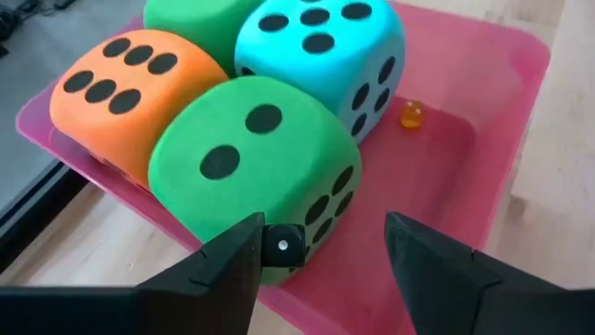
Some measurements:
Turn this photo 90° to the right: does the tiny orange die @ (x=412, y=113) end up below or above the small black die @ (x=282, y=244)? Below
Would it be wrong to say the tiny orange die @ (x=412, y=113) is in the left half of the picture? Yes
